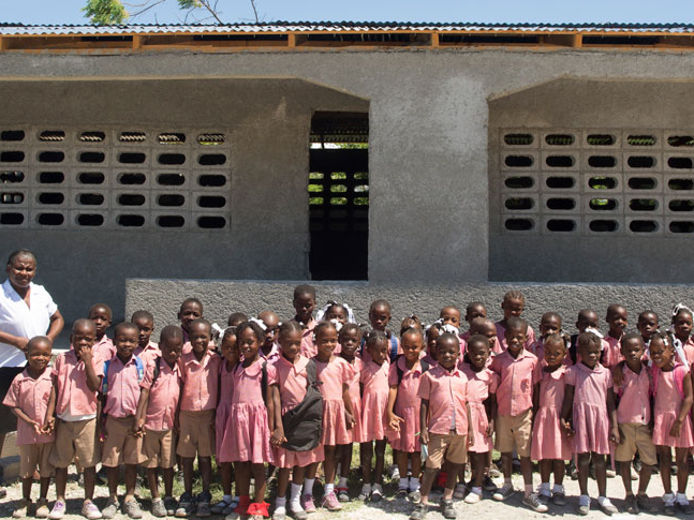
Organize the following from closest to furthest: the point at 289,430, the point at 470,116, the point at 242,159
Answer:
the point at 289,430 → the point at 470,116 → the point at 242,159

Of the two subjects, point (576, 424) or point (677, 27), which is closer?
point (576, 424)

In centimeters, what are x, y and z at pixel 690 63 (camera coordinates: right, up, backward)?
(282, 161, -716)

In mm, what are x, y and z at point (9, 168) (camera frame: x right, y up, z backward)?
(-3356, 905, -8789)

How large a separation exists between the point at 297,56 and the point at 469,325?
8.55 ft

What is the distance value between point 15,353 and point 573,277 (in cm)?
521

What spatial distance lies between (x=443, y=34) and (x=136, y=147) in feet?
10.8

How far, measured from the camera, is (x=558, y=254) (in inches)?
332

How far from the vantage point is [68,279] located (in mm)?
8661

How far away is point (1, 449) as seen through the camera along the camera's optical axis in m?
5.61

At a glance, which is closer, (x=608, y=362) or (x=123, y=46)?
(x=608, y=362)

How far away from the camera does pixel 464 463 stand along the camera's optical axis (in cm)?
514

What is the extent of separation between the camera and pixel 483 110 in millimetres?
7076

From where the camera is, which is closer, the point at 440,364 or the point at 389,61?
the point at 440,364

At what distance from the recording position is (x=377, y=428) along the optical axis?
203 inches

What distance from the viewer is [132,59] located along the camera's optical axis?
24.1 feet

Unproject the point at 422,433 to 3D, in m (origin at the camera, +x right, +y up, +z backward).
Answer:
(0.44, -1.02, -5.13)

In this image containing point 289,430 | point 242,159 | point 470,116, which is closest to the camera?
point 289,430

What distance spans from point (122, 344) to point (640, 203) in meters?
5.55

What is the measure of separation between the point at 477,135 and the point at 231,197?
274 centimetres

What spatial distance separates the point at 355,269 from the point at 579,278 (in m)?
3.71

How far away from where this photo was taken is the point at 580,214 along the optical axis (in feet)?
27.8

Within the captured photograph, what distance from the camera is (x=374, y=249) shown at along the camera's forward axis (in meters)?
7.10
